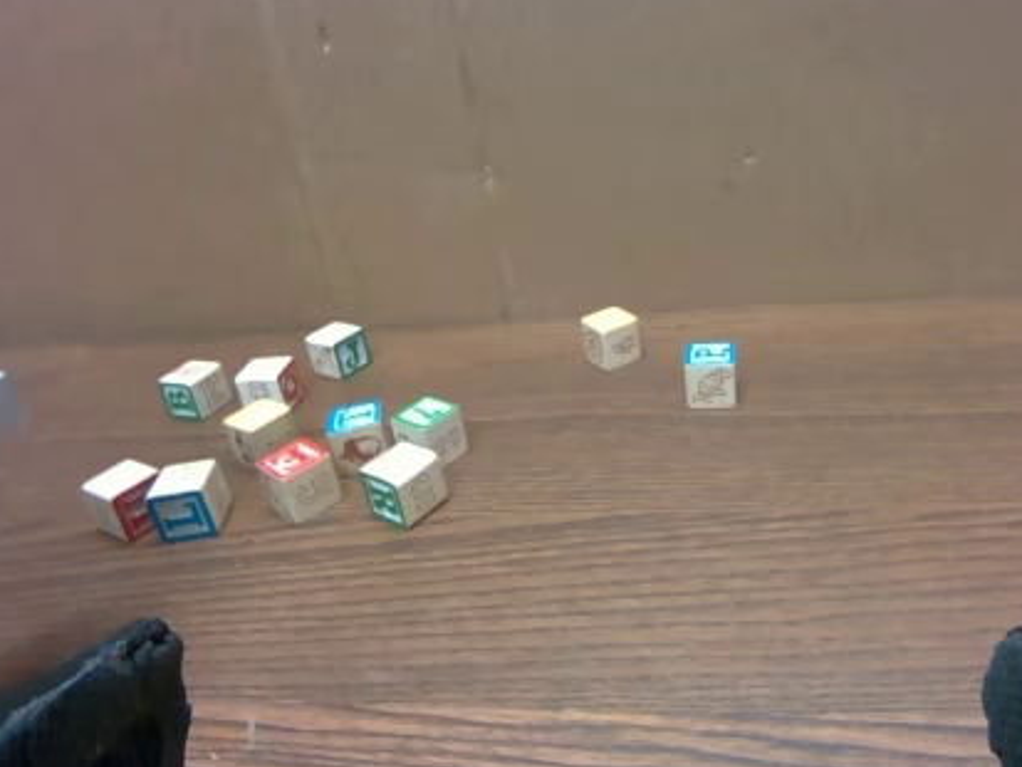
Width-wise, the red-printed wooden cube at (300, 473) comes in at 34 mm.
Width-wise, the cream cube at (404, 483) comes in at 44 mm.
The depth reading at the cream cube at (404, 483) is 407 mm.
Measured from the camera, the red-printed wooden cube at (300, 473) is 426 mm away.
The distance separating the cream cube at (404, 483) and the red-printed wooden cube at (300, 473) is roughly 63 mm.
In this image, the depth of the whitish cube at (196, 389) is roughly 544 mm.
